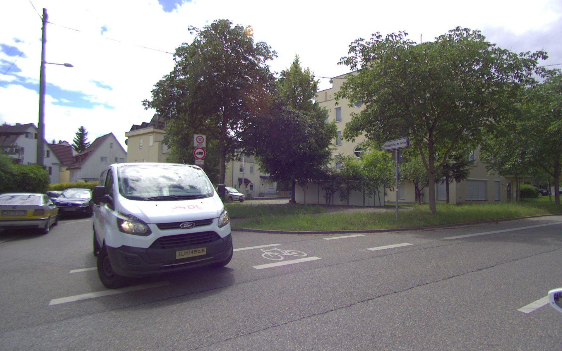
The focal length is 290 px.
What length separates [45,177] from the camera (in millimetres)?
16605

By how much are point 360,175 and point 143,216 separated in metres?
18.0

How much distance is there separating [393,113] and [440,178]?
13.5 m

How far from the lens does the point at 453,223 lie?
11.3m

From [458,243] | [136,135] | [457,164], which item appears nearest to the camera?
[458,243]

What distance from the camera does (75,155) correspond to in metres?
52.9

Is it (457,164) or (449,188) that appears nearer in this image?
(457,164)

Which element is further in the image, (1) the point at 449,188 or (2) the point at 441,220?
(1) the point at 449,188

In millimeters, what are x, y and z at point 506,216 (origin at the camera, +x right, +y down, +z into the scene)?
(10432, 1723, 13434)

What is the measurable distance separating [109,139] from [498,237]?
58.2 metres

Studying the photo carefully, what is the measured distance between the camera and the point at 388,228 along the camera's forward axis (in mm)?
9867

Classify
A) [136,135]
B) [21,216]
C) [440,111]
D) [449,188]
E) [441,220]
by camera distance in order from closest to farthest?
[21,216] < [441,220] < [440,111] < [449,188] < [136,135]

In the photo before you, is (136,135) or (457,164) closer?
(457,164)

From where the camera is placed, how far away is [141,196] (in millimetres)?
4526

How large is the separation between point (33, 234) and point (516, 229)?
1594cm

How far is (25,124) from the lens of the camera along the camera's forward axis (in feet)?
147

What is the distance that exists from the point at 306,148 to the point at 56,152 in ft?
190

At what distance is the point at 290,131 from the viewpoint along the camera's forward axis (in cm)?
1442

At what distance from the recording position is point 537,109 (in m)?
18.9

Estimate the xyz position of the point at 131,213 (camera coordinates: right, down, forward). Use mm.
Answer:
(-2176, 491, 4150)

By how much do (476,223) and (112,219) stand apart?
40.4 feet

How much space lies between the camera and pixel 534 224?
1058cm

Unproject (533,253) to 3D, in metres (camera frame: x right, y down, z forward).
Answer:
(5.31, 1.56, 6.12)
